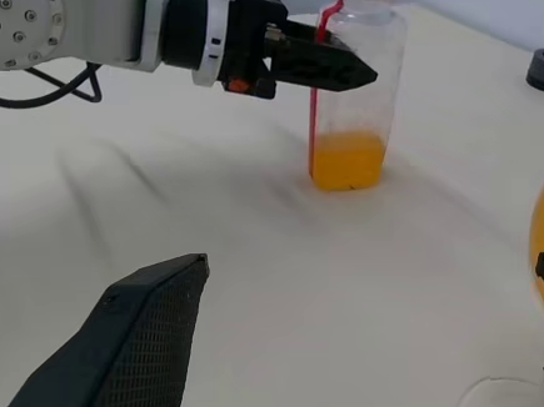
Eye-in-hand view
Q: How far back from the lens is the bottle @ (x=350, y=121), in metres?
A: 0.357 m.
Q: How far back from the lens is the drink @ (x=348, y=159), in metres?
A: 0.373 m.
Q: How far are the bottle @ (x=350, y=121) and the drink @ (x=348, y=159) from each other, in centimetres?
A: 3.0 cm.
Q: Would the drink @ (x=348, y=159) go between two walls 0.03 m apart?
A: No.
